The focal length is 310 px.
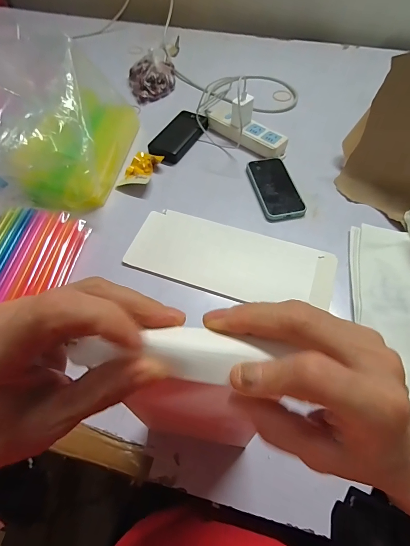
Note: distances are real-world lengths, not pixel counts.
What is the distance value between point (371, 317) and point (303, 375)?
0.39 metres

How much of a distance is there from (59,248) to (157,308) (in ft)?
1.34

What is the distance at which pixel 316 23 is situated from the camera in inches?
46.26

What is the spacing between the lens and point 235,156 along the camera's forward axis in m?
0.68

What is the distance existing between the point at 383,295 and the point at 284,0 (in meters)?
1.27

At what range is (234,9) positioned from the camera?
1.21 m

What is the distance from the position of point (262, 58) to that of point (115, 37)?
0.52 m

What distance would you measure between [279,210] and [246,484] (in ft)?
1.42

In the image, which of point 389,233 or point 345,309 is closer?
point 345,309

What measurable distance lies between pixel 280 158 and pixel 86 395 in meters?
0.64

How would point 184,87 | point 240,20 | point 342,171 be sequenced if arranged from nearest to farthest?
point 342,171 → point 184,87 → point 240,20

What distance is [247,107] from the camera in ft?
2.19

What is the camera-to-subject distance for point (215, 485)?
1.172 feet

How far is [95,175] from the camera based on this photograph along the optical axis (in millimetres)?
542

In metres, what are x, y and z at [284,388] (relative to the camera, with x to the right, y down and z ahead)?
(0.033, 0.048, 0.128)

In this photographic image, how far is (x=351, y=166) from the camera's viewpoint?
61.2 centimetres

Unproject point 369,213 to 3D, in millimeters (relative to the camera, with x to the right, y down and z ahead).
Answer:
(306, -112, 574)

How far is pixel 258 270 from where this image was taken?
1.741ft

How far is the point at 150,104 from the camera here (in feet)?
2.61

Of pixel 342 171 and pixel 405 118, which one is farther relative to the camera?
pixel 342 171

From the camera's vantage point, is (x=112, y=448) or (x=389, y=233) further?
(x=389, y=233)

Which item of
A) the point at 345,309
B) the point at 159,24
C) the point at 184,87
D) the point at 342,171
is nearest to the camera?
the point at 345,309

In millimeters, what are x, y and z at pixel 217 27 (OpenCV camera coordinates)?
(51, -1004, 1254)
